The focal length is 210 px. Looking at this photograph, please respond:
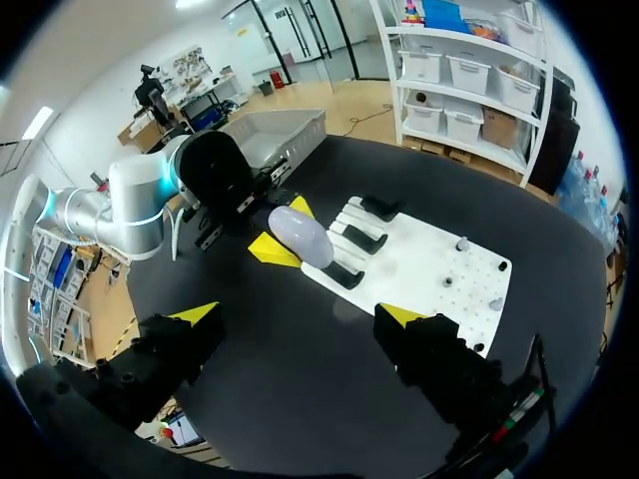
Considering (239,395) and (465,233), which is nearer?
(239,395)

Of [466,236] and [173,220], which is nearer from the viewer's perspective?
[466,236]

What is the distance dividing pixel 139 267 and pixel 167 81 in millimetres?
4073

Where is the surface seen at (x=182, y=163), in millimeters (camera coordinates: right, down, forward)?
(-116, -65, 166)

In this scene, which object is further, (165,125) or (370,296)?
(165,125)

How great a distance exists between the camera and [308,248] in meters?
0.14

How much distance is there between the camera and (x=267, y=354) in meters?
0.26

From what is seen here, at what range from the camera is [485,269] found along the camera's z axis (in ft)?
0.69

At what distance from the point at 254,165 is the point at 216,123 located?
3.55 metres

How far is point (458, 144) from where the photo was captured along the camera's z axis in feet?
3.85

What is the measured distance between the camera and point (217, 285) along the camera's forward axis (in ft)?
1.14

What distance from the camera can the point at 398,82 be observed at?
1095 millimetres

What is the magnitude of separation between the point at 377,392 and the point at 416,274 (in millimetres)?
160

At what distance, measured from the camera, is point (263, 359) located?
0.25 m

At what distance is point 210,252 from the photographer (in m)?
0.40

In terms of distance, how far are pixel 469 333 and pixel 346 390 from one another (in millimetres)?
167

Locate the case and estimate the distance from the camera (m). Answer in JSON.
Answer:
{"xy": [300, 237], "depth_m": 0.140}

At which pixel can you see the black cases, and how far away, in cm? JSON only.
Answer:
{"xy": [344, 274], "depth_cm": 26.2}

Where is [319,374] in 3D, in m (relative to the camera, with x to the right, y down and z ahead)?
(0.016, 0.179, 0.222)
